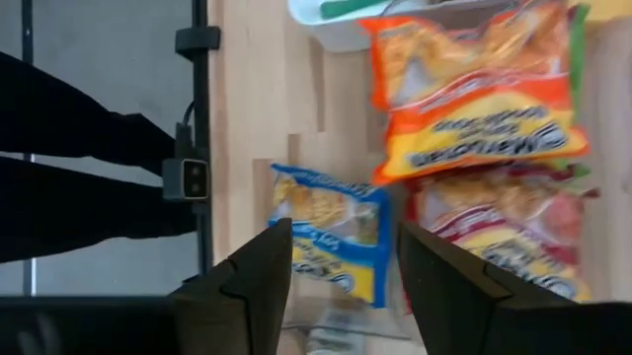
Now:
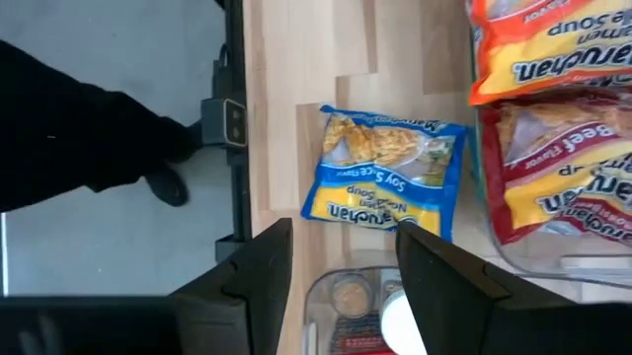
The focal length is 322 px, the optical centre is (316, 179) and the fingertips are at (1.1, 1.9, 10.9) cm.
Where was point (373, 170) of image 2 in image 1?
[310, 229]
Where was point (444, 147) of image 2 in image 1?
[371, 212]
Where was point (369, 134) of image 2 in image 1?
[307, 195]
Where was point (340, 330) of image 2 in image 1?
out of view
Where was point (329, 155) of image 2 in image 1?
[276, 210]
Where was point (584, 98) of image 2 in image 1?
[493, 174]
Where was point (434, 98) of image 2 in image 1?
[377, 156]
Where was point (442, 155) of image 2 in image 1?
[368, 220]
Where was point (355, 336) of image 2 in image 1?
out of view
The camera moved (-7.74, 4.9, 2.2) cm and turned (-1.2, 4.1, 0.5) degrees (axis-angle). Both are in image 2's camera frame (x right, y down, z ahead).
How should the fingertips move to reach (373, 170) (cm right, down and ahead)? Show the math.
In image 1: (310, 229)
Lens distortion: small
Without the rotation = (310, 229) rotated by (1.2, -4.1, -0.5) degrees = (287, 222)
Shift in x = 287 - 373 = -86 px
Pixels from centre = 287 - 316 = -29 px
Depth = (focal length × move right - pixels from centre × move ahead) / shift = (322 × (-7.74) - (-29) × 2.2) / (-86) = (-2492.28 - (-63.8)) / (-86) = -2428.48 / (-86) = 28.2 cm
Right of the camera = (x - centre x) × depth / focal length = (373 - 316) × 28.2 / 322 = 5.0 cm
Down from the camera = (y - centre y) × depth / focal length = (170 - 179) × 28.2 / 322 = -0.8 cm
Offset = (right, down, depth) - fingertips = (5.0, -0.8, 28.2) - (1.1, 1.9, 10.9) = (3.9, -2.7, 17.3) cm
If I closed now, would that point be between the fingertips? no
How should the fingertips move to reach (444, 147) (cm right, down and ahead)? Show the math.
In image 1: (371, 212)
Lens distortion: small
Without the rotation = (371, 212) rotated by (1.2, -4.1, -0.5) degrees = (348, 205)
Shift in x = 348 - 444 = -96 px
Pixels from centre = 348 - 316 = 32 px
Depth = (focal length × move right - pixels from centre × move ahead) / shift = (322 × (-7.74) - 32 × 2.2) / (-96) = (-2492.28 - 70.4) / (-96) = -2562.68 / (-96) = 26.7 cm
Right of the camera = (x - centre x) × depth / focal length = (444 - 316) × 26.7 / 322 = 10.6 cm
Down from the camera = (y - centre y) × depth / focal length = (147 - 179) × 26.7 / 322 = -2.7 cm
Offset = (right, down, depth) - fingertips = (10.6, -2.7, 26.7) - (1.1, 1.9, 10.9) = (9.5, -4.6, 15.8) cm
If I closed now, would that point be between the fingertips? no
